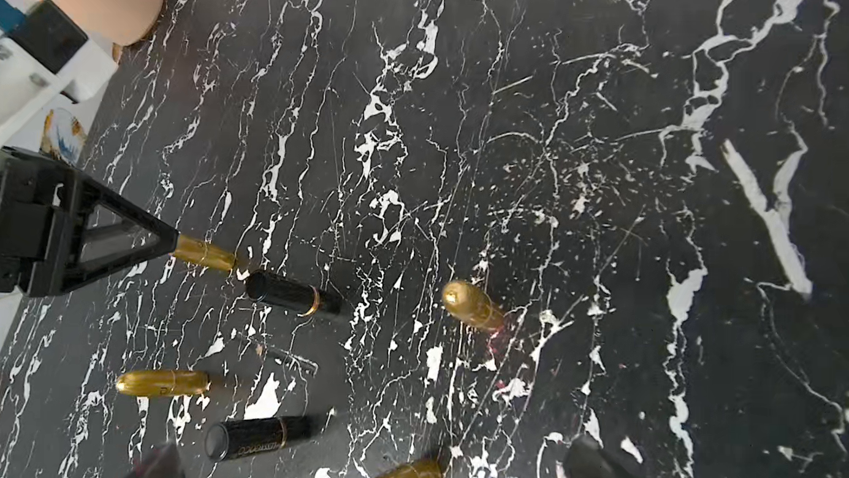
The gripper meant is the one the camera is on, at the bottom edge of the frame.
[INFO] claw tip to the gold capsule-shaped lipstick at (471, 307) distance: 5 inches
